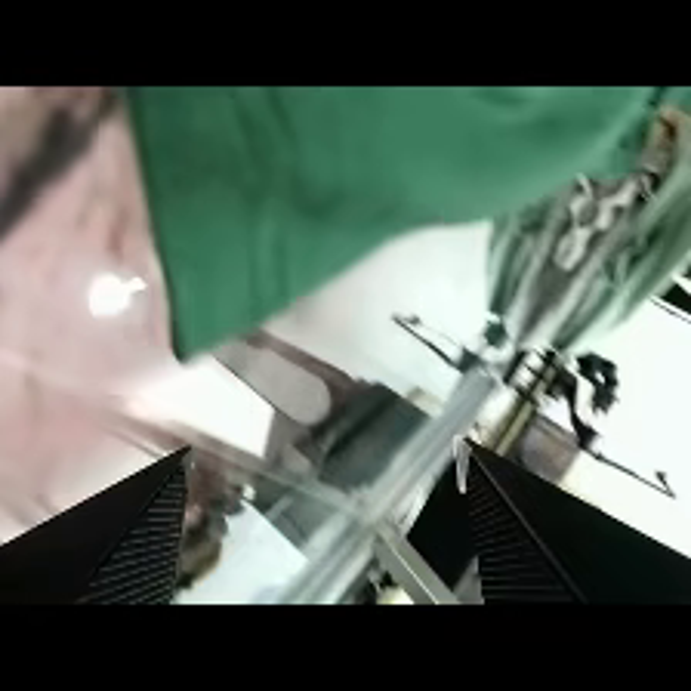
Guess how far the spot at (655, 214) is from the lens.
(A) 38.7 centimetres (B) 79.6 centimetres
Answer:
B
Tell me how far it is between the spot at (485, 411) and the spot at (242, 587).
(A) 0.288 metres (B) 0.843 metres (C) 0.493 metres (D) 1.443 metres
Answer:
C
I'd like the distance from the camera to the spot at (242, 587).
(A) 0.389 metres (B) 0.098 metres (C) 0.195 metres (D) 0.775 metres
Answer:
A
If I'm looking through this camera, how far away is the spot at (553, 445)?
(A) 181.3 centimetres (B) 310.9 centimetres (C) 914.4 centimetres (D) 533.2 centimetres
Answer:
B
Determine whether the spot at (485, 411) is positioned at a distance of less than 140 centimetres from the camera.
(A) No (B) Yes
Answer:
B
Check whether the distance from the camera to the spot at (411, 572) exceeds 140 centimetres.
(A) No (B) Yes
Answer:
A
